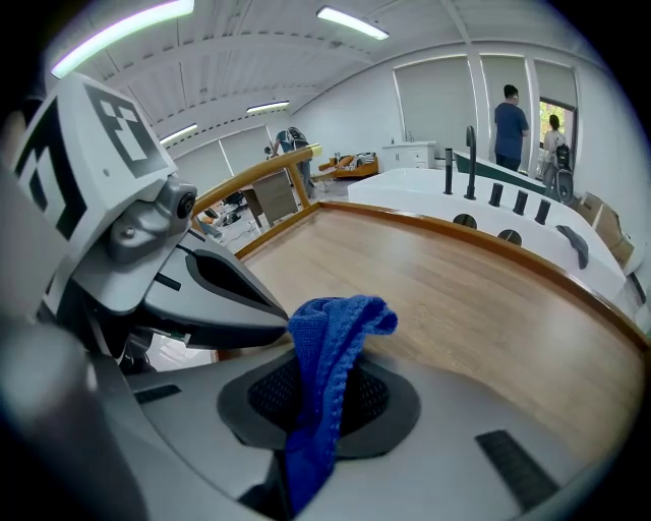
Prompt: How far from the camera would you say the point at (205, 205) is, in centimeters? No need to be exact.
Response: ~23 centimeters

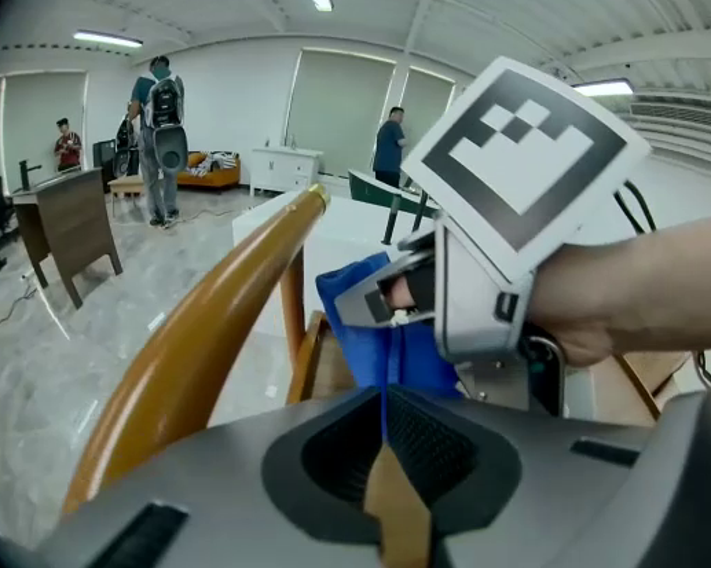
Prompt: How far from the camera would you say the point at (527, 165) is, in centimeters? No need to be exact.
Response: ~6 centimeters

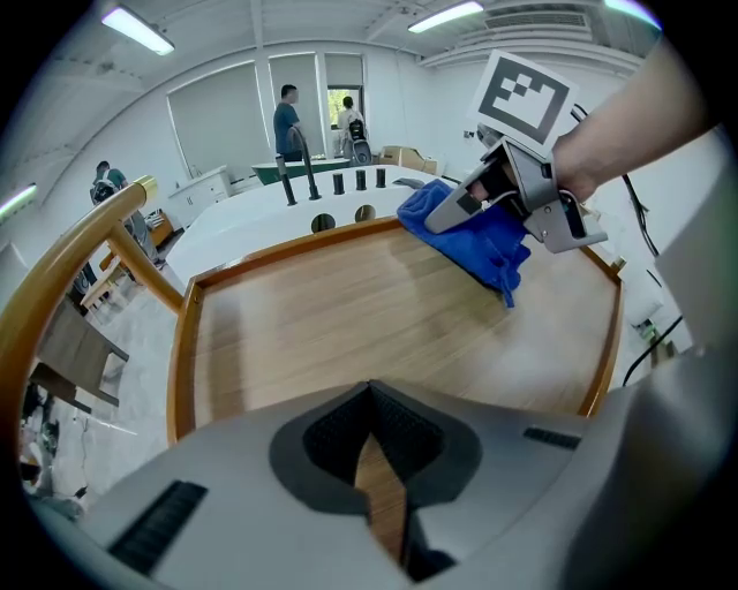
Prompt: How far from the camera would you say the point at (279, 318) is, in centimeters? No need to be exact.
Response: ~14 centimeters

